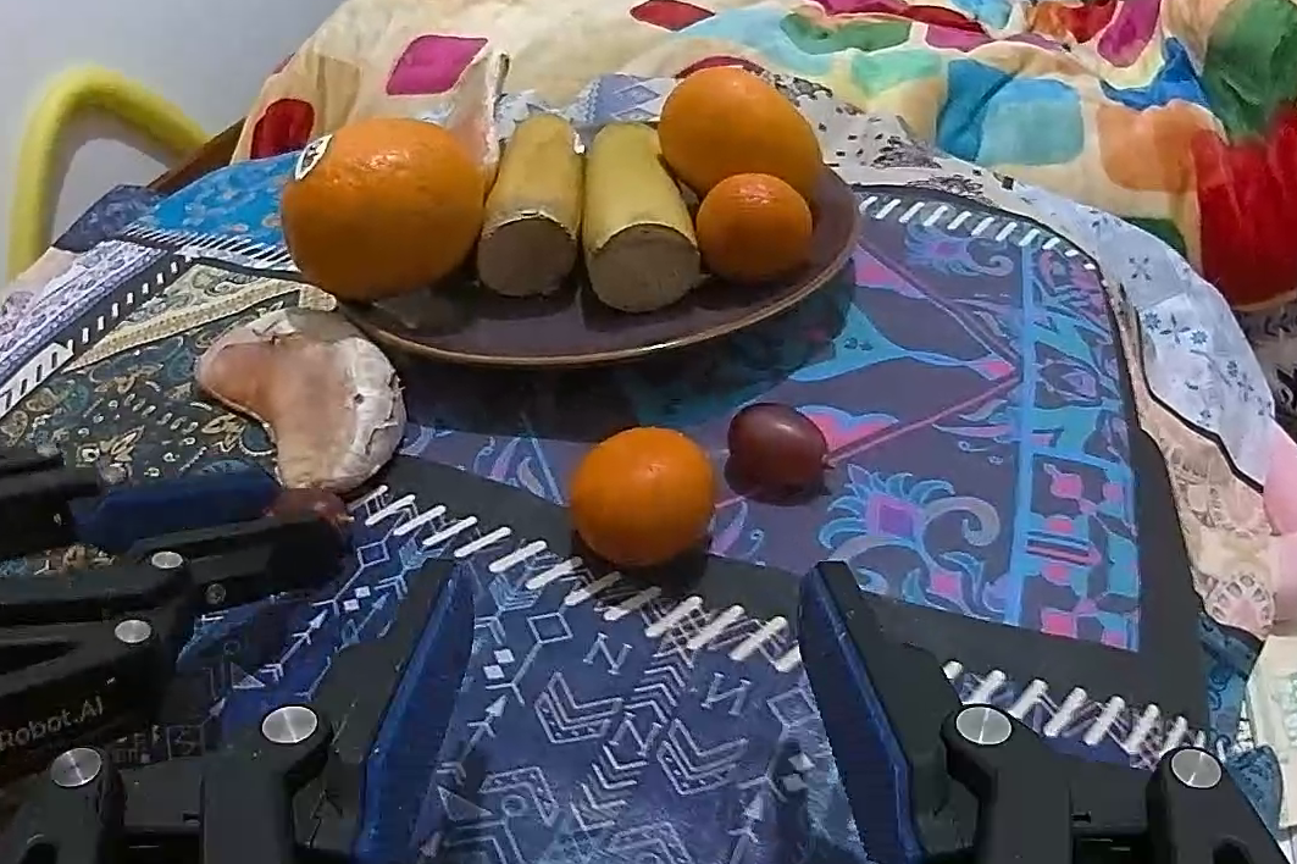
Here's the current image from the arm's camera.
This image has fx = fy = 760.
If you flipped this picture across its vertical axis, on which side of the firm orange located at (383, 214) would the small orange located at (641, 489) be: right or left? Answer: left
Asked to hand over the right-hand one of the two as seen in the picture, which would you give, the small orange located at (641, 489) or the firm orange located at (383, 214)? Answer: the small orange
